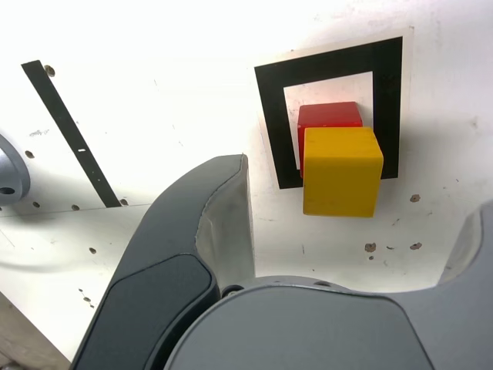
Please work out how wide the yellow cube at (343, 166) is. Approx. 0.039 metres
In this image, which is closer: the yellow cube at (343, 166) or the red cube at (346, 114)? The yellow cube
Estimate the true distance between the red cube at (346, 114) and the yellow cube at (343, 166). Approx. 0.057 metres
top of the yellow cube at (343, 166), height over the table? Approx. 0.081 metres
